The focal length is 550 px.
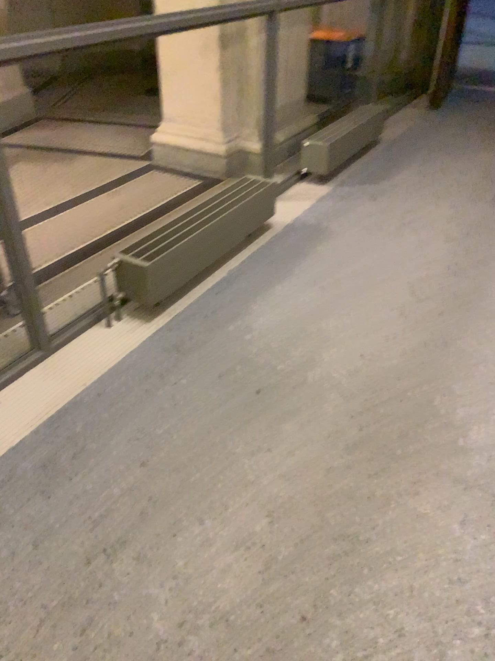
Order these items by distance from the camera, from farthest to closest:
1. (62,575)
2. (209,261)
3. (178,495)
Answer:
(209,261) → (178,495) → (62,575)

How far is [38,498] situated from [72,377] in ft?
1.86

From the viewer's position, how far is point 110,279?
98.3 inches

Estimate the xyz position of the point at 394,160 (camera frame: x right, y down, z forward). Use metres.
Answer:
(1.15, -1.27, 4.25)

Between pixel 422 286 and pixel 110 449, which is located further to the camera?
pixel 422 286

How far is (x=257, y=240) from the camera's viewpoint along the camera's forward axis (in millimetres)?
3061

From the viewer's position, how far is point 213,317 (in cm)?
246

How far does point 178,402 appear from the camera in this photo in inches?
79.3

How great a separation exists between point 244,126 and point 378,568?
11.2ft

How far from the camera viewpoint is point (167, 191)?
3738 mm

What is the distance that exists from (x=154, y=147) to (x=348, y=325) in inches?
103

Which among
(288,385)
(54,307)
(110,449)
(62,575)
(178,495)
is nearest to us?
(62,575)

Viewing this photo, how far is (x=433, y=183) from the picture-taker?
384 cm

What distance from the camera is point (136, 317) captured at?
2457 mm

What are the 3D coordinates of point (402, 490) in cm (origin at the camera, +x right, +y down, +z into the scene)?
(49, 52, 170)

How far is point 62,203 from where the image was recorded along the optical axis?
3.48 meters

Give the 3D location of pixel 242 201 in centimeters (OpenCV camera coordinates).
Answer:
(-2, -63, 284)

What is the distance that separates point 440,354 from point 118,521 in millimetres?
1428

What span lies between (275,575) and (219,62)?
3.51m

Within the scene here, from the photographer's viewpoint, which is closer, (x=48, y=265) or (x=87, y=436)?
(x=87, y=436)

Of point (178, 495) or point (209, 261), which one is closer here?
point (178, 495)

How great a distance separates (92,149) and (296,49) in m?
1.80

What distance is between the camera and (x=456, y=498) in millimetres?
1672
